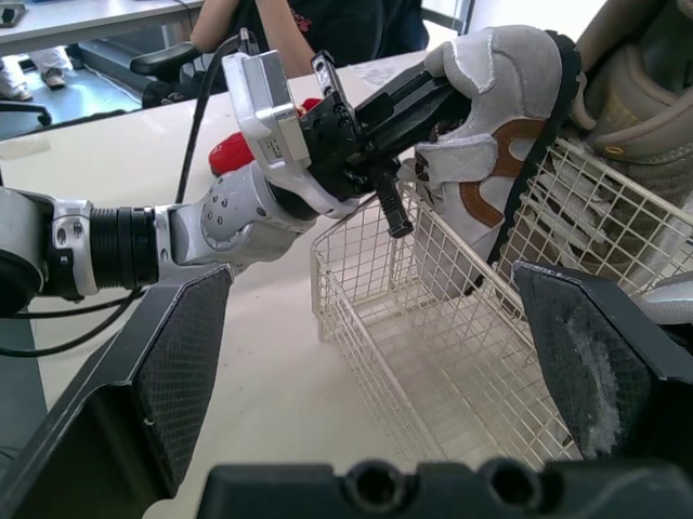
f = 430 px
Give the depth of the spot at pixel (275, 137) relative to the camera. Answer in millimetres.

194 millimetres

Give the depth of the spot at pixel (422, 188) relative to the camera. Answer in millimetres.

245 millimetres

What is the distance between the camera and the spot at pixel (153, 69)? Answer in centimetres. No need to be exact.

102 centimetres

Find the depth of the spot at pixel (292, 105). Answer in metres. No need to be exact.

0.18 metres

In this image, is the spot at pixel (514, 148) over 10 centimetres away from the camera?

Yes

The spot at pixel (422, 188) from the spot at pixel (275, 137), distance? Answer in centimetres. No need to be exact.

9 centimetres

